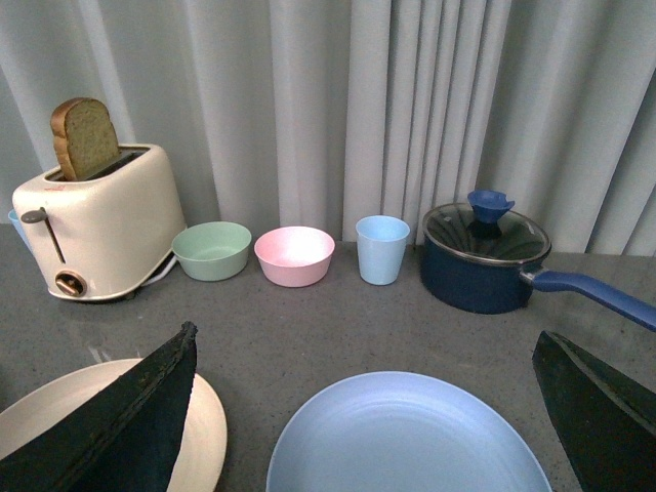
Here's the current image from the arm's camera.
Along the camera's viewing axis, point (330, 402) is 39.0 centimeters out.
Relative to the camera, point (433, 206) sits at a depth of 67.3 centimeters.
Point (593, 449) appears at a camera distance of 8.1 centimeters.
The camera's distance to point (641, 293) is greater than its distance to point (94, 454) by 52.8 centimeters.
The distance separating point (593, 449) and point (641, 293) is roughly 64.9 centimeters.
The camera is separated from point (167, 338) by 49.3 centimeters.
